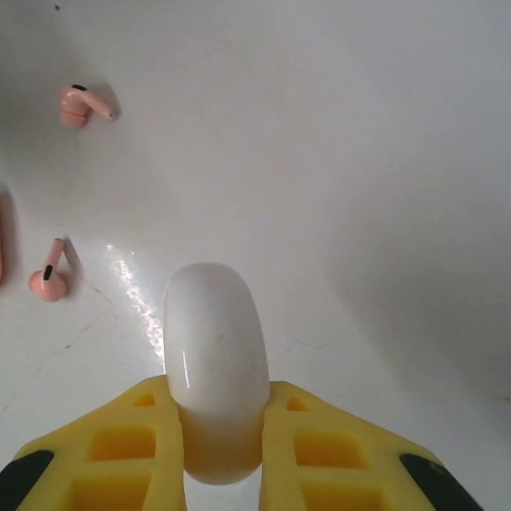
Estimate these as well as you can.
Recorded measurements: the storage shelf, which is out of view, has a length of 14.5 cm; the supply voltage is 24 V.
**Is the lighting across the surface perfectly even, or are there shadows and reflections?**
Shadows and a bright reflection are visible.

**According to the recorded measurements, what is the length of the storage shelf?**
14.5 cm

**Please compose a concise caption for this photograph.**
Yellow gripper holding a white object near pink earbuds

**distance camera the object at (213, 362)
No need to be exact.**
8 centimetres

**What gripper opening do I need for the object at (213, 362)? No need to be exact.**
2 centimetres

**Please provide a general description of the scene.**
A yellow gripper holds a smooth, white, rounded object resembling a computer mouse above a pale, glossy surface. Two pink wireless earbuds lie apart on the left side, and part of another pink object is visible at the left edge.

